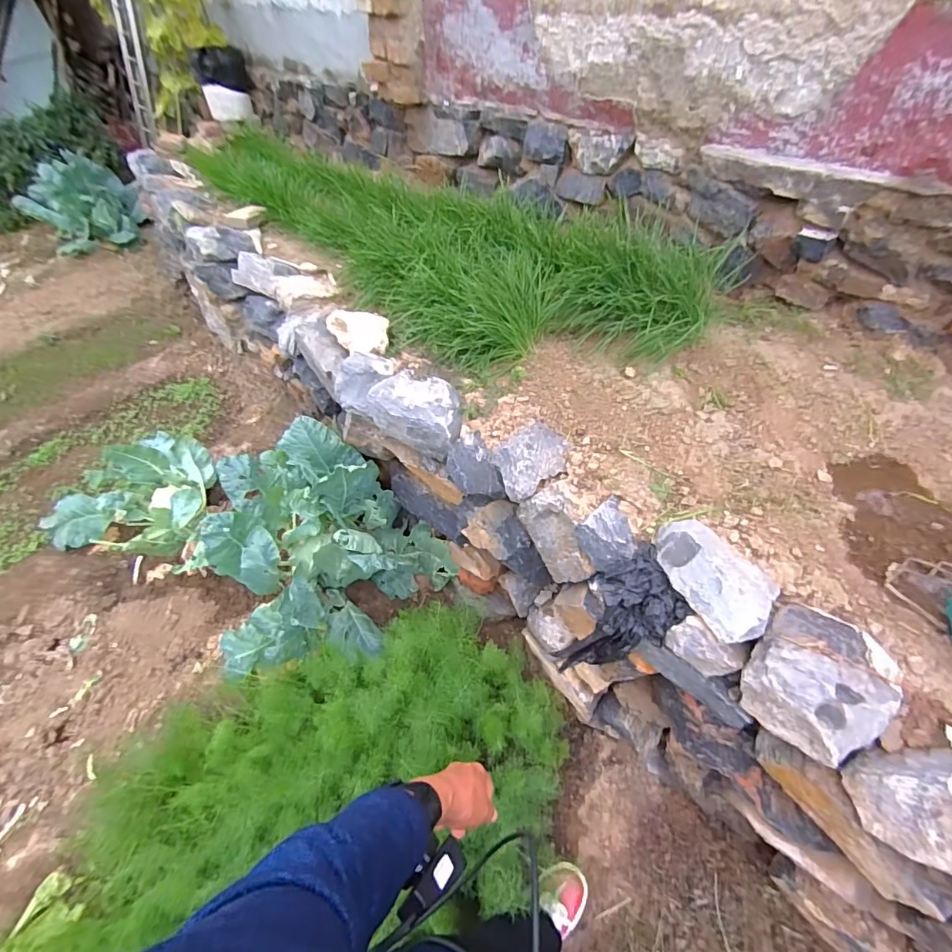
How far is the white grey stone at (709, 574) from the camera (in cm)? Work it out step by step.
Endpoints: (668, 523), (763, 634)
Real size ≈ 25.3 cm
Apparent size = √((763 − 668)² + (634 − 523)²) = 146 px
Focal length ≈ 470 px
Distance = focal length × real size / apparent size = 470 × 25.3 / 146 = 81.4 cm
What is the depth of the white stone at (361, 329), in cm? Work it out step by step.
Endpoints: (325, 325), (389, 330)
Real size ≈ 18.4 cm
Apparent size = √((389 − 325)² + (330 − 325)²) = 64 px
Distance = focal length × real size / apparent size = 470 × 18.4 / 64 = 135.1 cm
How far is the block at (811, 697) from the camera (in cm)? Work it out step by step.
Endpoints: (753, 647), (886, 730)
Real size ≈ 24.7 cm
Apparent size = √((886 − 753)² + (730 − 647)²) = 157 px
Distance = focal length × real size / apparent size = 470 × 24.7 / 157 = 73.9 cm
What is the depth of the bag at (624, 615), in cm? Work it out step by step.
Endpoints: (558, 668), (671, 584)
Real size ≈ 27.2 cm
Apparent size = √((671 − 558)² + (668 − 584)²) = 141 px
Distance = focal length × real size / apparent size = 470 × 27.2 / 141 = 90.7 cm
